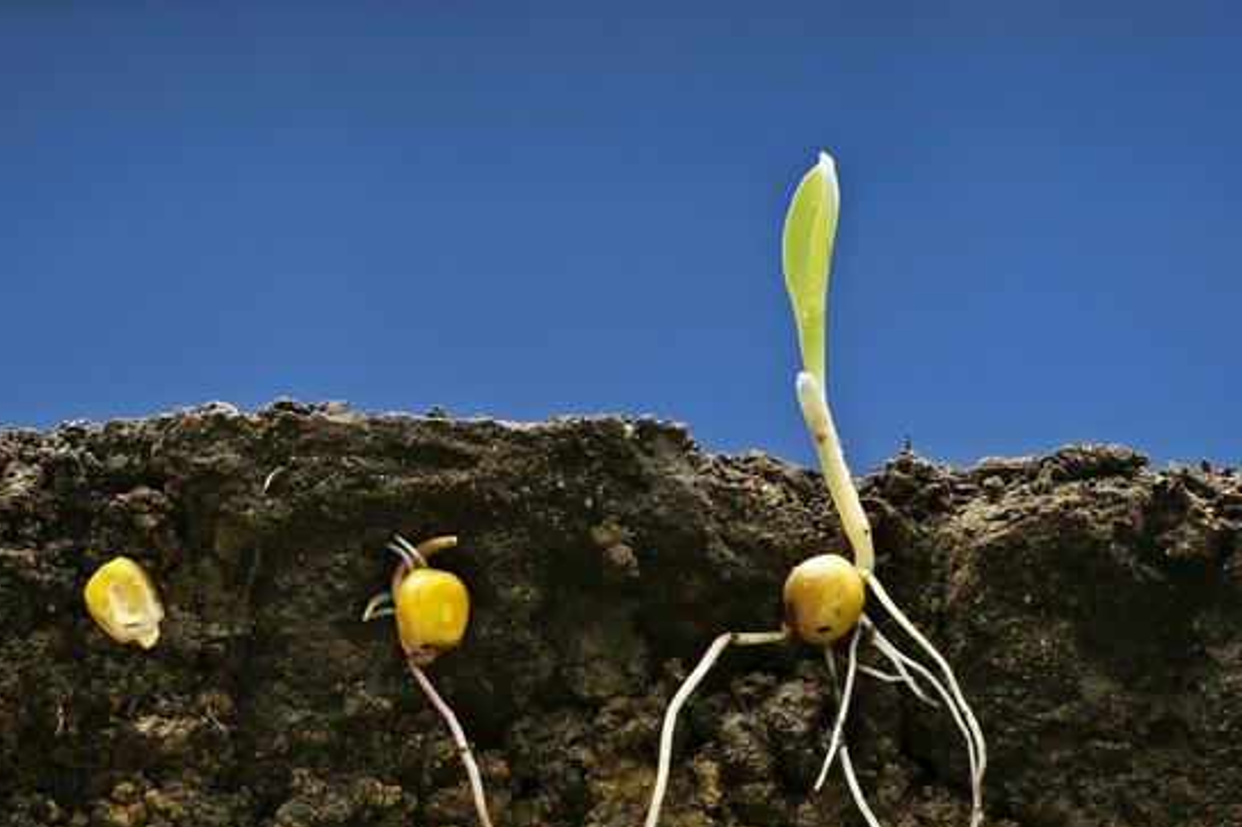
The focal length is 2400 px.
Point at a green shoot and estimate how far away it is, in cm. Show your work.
Location: (813, 339)
Endpoints: (823, 151), (864, 572)
Apparent size = √((864 − 823)² + (572 − 151)²) = 423 px
Real size ≈ 4.9 cm
Distance = focal length × real size / apparent size = 2400 × 4.9 / 423 = 27.8 cm
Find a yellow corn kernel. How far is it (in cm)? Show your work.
Location: (430, 613)
Endpoints: (423, 661), (437, 569)
Apparent size = √((437 − 423)² + (661 − 569)²) = 93 px
Real size ≈ 1.1 cm
Distance = focal length × real size / apparent size = 2400 × 1.1 / 93 = 28.4 cm
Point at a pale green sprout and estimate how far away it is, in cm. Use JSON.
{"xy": [807, 620], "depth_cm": 27.8}
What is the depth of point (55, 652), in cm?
27.8
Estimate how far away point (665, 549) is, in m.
0.281
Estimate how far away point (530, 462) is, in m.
0.280
